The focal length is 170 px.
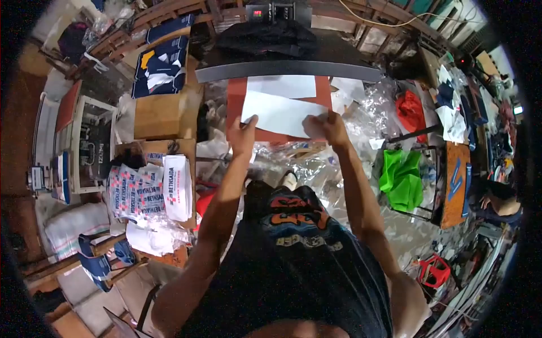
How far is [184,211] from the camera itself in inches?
25.96

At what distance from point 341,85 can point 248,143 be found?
1.334 metres

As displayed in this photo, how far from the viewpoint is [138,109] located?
86.5 centimetres

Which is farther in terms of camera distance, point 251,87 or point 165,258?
point 165,258

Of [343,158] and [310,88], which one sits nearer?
[343,158]

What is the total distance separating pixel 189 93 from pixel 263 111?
0.931 m

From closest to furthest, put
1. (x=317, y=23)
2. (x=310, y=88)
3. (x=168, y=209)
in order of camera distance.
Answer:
1. (x=310, y=88)
2. (x=168, y=209)
3. (x=317, y=23)

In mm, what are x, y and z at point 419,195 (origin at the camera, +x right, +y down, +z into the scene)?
(1525, 311, 1148)

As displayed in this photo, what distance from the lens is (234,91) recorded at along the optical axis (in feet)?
2.020

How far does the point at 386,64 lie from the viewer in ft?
4.051

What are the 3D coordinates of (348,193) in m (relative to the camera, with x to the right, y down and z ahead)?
(0.220, 0.076, 0.405)

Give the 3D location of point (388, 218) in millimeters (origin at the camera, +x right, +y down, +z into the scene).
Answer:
(1253, 541, 1333)

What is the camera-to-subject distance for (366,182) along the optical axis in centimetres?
36.6

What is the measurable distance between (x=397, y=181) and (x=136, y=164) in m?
1.901

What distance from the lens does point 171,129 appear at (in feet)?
2.928

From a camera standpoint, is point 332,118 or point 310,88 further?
point 310,88

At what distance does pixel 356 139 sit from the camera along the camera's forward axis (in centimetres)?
136.5

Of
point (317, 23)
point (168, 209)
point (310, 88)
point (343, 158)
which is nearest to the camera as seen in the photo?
point (343, 158)

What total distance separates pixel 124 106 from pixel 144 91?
1050mm

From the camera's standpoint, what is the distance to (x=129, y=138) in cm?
148.2

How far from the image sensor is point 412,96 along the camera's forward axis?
1.010 m

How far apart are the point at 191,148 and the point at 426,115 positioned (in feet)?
5.773

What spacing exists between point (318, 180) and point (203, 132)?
1015 millimetres
